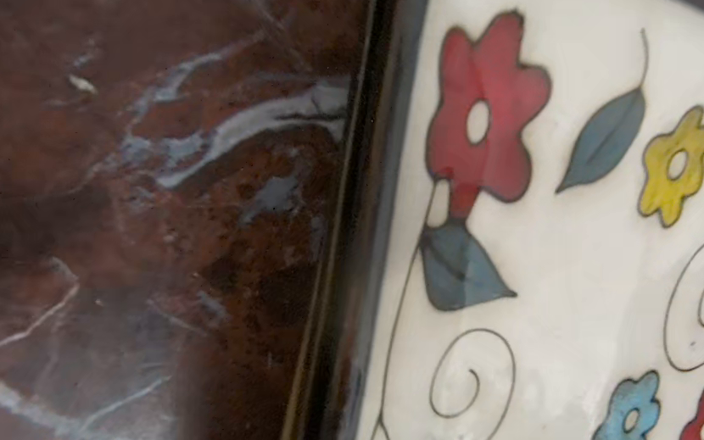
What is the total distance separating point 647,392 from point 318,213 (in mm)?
128

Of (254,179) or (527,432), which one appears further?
(527,432)

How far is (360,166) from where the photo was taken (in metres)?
0.10

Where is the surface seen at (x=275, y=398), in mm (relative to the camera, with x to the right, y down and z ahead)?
(-19, 44, 151)

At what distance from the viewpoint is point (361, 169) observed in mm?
103

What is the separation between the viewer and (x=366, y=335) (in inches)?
4.20

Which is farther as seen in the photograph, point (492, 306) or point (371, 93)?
point (492, 306)

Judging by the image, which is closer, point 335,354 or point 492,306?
point 335,354

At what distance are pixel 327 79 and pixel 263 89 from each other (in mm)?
16

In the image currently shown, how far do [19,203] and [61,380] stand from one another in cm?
3.7

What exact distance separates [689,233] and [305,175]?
12.4cm

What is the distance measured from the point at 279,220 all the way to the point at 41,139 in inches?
2.01

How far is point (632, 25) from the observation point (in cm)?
13.0

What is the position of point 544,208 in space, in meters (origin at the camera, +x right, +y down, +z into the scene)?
(0.047, -0.003, 0.136)

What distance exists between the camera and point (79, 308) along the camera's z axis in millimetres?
125

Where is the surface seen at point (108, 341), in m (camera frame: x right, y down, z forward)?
(-0.053, 0.025, 0.128)

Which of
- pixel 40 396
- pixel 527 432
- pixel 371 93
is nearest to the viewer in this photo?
pixel 371 93

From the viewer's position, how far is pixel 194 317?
135mm

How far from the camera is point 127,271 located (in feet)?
0.42

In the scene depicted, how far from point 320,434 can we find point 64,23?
0.286ft

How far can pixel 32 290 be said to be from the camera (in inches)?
4.72

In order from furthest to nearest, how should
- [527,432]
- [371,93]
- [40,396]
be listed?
[527,432]
[40,396]
[371,93]

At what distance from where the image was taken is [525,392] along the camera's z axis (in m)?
0.15
